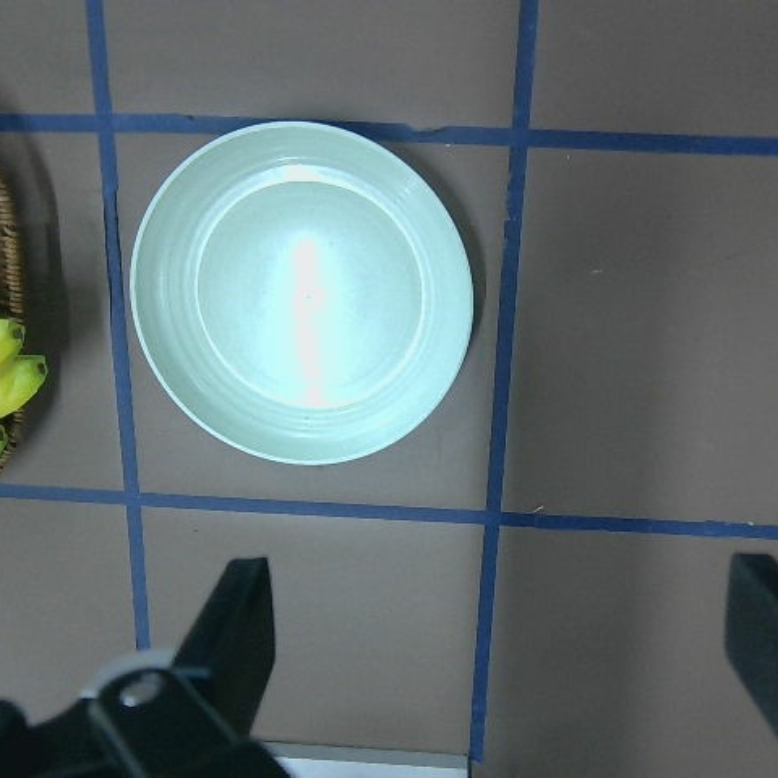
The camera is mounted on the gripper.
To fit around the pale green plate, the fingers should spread 20 cm.
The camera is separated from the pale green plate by 45 cm.
